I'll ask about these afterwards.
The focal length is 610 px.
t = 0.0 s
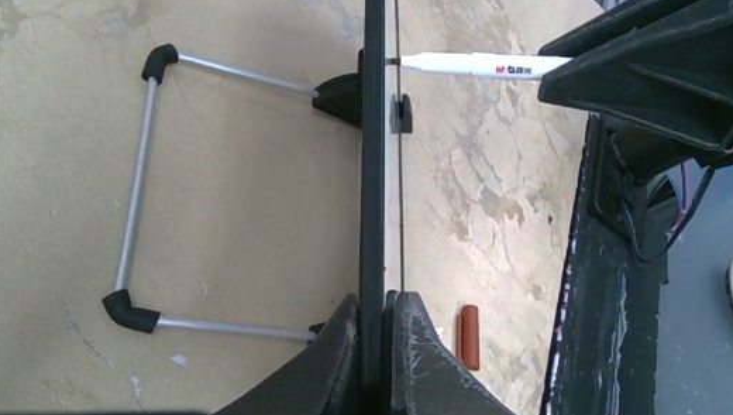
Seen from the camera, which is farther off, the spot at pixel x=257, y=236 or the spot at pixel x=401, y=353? That's the spot at pixel x=257, y=236.
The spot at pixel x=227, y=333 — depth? 308 mm from the camera.
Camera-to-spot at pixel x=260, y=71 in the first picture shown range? 384 mm.
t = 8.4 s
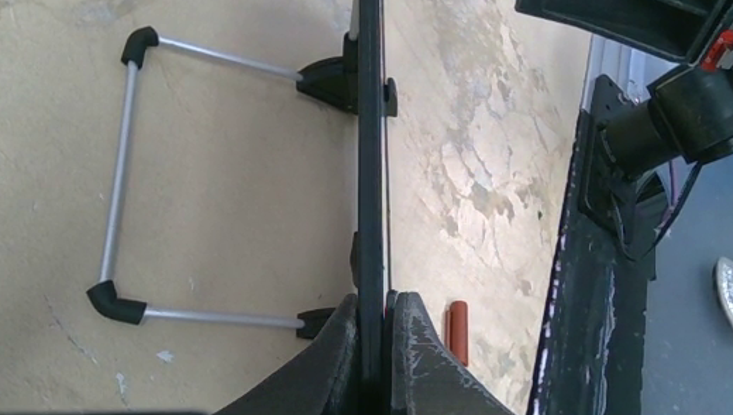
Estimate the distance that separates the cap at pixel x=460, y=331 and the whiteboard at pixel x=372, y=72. Best guess: 268 mm.
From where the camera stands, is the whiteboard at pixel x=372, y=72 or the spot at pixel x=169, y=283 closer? The closer one is the whiteboard at pixel x=372, y=72.
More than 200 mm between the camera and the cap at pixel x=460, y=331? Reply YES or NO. YES
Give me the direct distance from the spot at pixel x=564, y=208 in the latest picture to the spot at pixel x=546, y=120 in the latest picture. That's roughly 90 mm.
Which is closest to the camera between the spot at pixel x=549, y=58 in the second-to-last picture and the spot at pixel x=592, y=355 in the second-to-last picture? The nearer one is the spot at pixel x=549, y=58 in the second-to-last picture.
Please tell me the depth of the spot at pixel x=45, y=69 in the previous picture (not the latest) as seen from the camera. Maybe 308 mm.
